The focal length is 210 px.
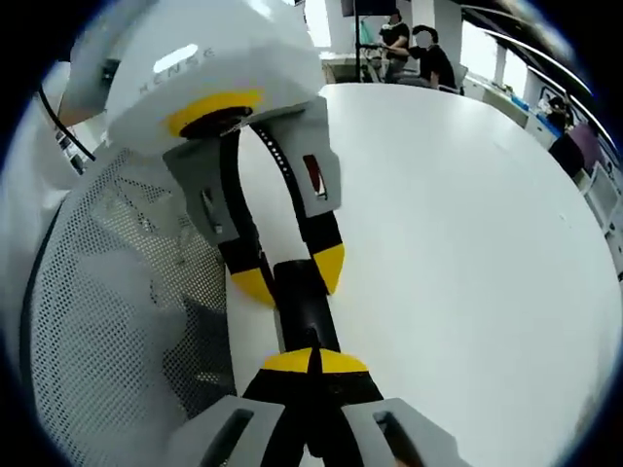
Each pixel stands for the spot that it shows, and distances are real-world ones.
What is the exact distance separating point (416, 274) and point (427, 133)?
30.1 centimetres

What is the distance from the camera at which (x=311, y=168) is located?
106mm

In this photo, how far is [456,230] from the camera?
0.185 m

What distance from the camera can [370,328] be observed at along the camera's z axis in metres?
0.148

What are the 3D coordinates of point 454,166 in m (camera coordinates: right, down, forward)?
(0.216, -0.125, 0.242)

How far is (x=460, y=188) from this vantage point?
0.713 ft

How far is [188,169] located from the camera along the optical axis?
91 millimetres

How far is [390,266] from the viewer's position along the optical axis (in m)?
0.173

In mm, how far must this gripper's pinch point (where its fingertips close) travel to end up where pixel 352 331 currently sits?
30

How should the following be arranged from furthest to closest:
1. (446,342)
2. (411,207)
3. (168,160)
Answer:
(411,207), (446,342), (168,160)

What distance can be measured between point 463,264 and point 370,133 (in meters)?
0.255

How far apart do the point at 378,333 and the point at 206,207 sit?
150 millimetres

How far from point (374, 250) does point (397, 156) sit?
169 mm

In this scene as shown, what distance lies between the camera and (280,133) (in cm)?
9.2

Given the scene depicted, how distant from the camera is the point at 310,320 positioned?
0.455ft

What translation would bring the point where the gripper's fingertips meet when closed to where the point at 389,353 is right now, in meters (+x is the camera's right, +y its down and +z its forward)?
(0.048, 0.025, 0.007)

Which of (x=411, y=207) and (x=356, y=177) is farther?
(x=356, y=177)

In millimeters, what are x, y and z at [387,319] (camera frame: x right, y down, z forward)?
(60, 57, 149)

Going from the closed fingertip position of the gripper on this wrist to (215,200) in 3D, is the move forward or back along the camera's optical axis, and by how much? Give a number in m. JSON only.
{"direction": "back", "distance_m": 0.023}

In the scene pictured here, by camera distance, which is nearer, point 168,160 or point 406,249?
point 168,160

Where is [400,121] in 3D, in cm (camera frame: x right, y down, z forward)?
(17.6, -25.6, 32.7)

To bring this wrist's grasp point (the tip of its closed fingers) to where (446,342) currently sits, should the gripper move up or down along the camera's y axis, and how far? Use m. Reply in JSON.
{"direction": "down", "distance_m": 0.023}

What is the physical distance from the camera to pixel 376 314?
0.153 metres

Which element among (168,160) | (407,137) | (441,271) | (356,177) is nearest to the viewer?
(168,160)

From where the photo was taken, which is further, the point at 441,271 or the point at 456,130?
the point at 456,130

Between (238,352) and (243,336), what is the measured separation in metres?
0.015
